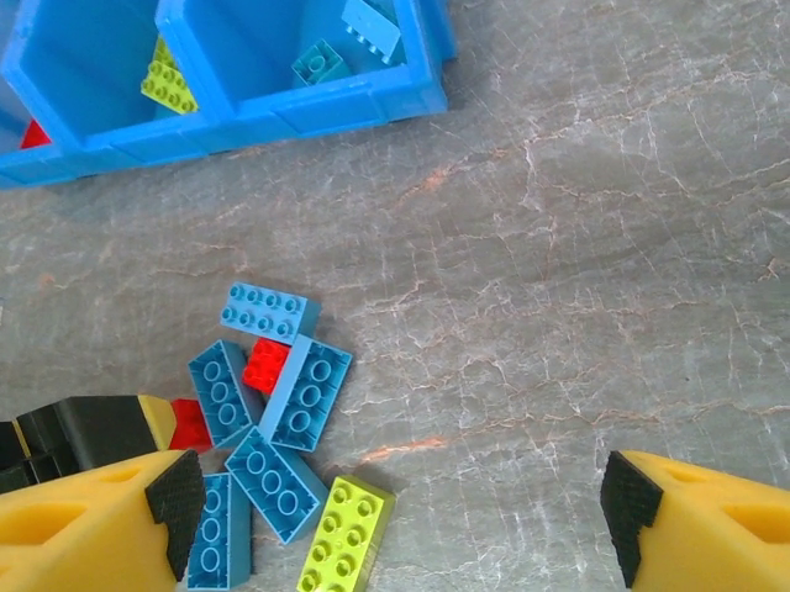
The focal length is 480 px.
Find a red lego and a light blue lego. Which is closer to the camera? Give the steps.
Red lego: pixel (267, 360), depth ≈ 30.9 cm
Light blue lego: pixel (280, 486), depth ≈ 27.8 cm
Comparison: 27.8 < 30.9
Answer: light blue lego
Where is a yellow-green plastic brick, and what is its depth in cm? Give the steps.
Location: (338, 566)
Edge pixels: (317, 531), (377, 552)
Span in pixels = √((377 - 317)² + (552 - 531)²) = 64 px
True span ≈ 3.5 cm
Distance from the camera = focal length · true span / span in pixels = 480 · 3.5 / 64 = 26.2 cm
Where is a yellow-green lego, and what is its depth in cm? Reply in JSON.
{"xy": [166, 86], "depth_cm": 42.1}
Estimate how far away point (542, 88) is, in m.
0.312
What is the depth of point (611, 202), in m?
0.276
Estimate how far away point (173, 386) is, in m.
0.356
